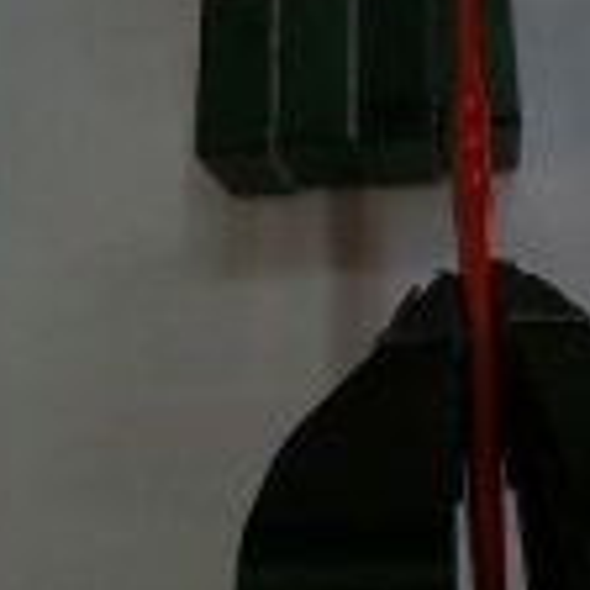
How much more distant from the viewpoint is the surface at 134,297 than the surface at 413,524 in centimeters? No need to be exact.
Compared with the surface at 413,524, the surface at 134,297 is farther from the lens by 18 centimeters.
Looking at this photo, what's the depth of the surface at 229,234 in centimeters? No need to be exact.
The z-distance from the camera to the surface at 229,234 is 25 centimeters.
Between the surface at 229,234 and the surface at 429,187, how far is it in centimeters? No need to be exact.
distance from the surface at 429,187 to the surface at 229,234 is roughly 6 centimeters
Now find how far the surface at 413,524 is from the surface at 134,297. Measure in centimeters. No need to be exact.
A straight line from the surface at 134,297 to the surface at 413,524 would be 19 centimeters long.
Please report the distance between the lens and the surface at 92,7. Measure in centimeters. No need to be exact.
From where the picture was taken, the surface at 92,7 is about 27 centimeters away.
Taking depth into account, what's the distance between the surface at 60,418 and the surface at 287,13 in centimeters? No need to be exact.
The Euclidean distance from the surface at 60,418 to the surface at 287,13 measures 11 centimeters.
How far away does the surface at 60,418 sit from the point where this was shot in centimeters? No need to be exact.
From the viewpoint of this photo, the surface at 60,418 is 26 centimeters away.
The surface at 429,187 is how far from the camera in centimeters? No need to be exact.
From the lens, the surface at 429,187 is about 24 centimeters away.
